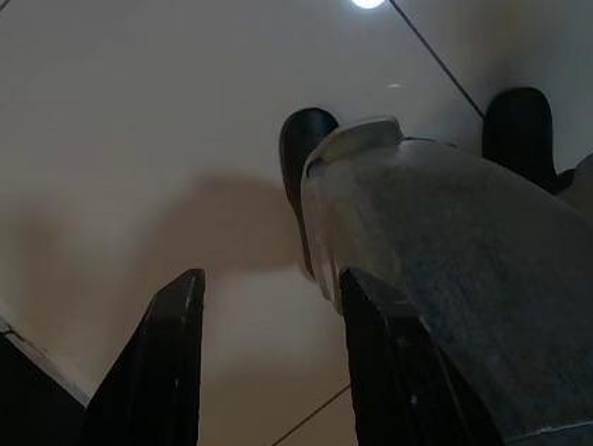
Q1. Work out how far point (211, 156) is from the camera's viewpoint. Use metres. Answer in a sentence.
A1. The camera is 0.597 m from point (211, 156).

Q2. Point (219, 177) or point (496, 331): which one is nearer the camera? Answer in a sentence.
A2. Point (496, 331) is in front.

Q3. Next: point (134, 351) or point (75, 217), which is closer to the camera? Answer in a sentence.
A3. Point (134, 351) is nearer.

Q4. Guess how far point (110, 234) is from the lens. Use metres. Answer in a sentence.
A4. It's about 0.606 m away.

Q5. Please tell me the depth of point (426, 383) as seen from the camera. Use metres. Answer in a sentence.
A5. It's roughly 0.080 m from the lens.

